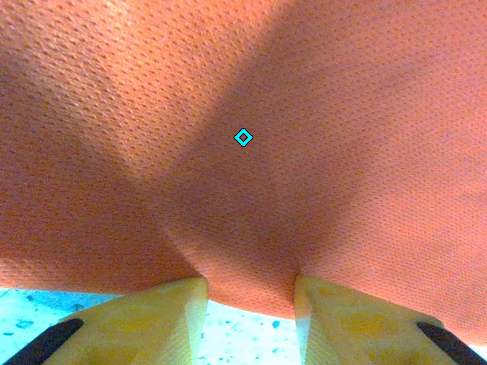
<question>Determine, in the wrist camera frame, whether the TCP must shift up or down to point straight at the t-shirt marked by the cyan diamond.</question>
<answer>up</answer>
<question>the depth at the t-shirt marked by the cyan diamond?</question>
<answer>7.4 centimeters</answer>
